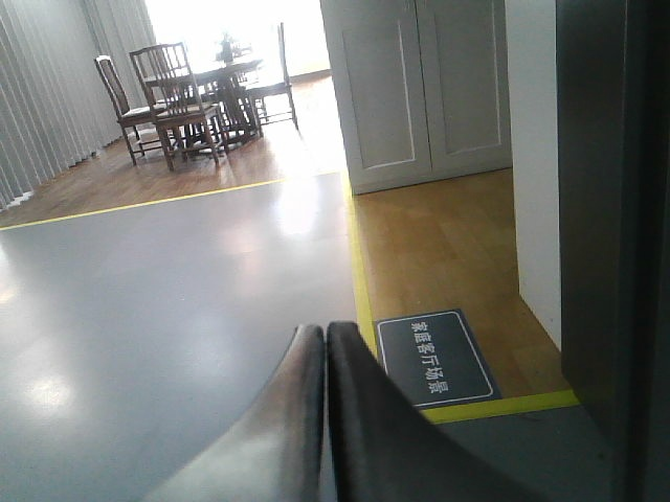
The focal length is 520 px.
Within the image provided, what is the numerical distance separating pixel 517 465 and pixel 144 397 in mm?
1099

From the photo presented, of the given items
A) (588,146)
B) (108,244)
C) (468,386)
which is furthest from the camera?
(108,244)

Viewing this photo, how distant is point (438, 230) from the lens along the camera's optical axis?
90.14 inches

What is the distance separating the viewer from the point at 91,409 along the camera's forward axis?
1.631m

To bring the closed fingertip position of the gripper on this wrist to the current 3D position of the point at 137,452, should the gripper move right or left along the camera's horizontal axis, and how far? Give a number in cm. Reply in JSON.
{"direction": "left", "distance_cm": 50.9}

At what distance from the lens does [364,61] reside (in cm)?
264.6

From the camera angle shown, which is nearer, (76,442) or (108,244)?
(76,442)

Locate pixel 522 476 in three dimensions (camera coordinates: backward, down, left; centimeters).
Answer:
(-111.1, 53.2, -42.3)

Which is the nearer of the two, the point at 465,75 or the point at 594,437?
the point at 594,437

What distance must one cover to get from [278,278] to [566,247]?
50.05 inches

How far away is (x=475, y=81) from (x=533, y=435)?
1971mm

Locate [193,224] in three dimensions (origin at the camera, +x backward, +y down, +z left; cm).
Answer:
(-303.2, -1.8, 76.9)

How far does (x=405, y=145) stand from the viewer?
2.825 metres

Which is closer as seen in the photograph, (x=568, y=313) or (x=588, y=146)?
(x=588, y=146)

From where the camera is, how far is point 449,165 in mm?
2854

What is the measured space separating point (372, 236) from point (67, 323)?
136.2 centimetres

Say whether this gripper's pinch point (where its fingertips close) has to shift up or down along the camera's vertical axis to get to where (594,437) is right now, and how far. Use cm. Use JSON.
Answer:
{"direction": "down", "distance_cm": 43.8}

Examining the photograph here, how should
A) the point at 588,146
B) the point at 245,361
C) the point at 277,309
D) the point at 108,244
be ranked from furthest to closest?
the point at 108,244, the point at 277,309, the point at 245,361, the point at 588,146

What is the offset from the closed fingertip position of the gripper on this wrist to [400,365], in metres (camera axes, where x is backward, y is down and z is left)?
(-1.396, 0.375, -0.223)

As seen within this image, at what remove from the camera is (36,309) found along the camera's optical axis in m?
2.385

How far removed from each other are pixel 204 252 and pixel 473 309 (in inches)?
56.13

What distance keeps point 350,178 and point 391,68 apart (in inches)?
24.43

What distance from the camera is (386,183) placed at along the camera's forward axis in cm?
290.2

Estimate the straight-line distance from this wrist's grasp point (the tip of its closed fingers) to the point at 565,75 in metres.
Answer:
1.067

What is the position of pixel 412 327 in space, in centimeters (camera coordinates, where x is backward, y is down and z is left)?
(-167.2, 32.5, -28.7)

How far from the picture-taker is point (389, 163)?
2.861 m

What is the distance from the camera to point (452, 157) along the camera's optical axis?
2.838 meters
